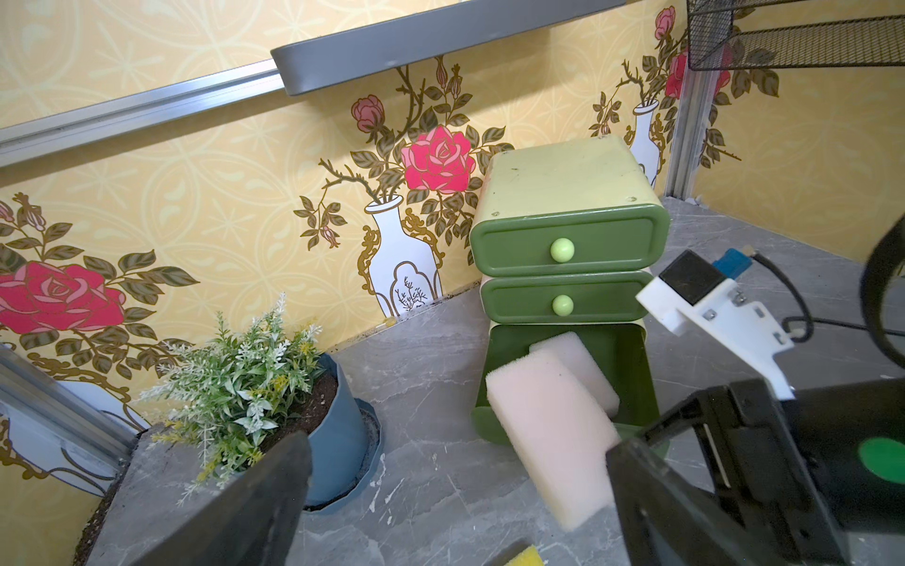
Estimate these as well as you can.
the potted plant at column 256, row 386 left/right from fingers: left: 18.5 centimeters
the pale pink sponge at column 561, row 431 camera depth: 23.3 centimeters
the round light green knob at column 563, row 248 L/R of the gripper: right
fingertip-to-green drawer at column 516, row 299 distance: 27.6 centimeters
side shift to align with the pale pink sponge at column 561, row 431: right: 7.8 centimeters
